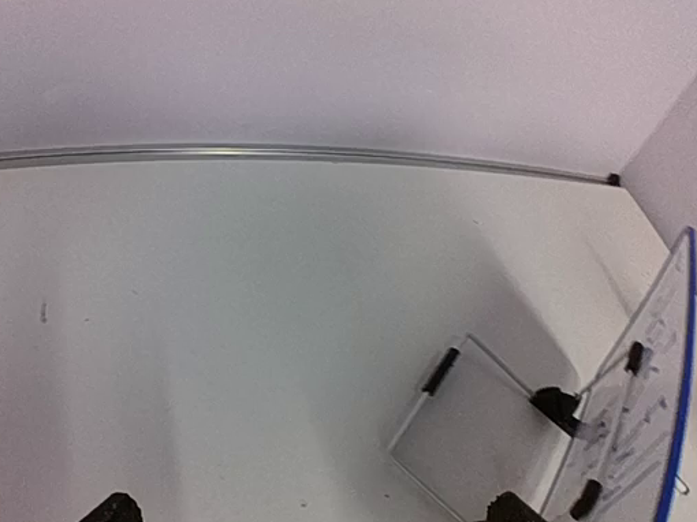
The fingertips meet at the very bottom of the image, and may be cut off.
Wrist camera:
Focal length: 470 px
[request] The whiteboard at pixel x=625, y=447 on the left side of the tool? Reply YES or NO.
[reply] NO
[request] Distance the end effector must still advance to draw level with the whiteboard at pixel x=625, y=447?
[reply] 10.0 centimeters
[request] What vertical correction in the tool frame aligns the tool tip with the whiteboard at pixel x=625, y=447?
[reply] down: 9.9 centimeters
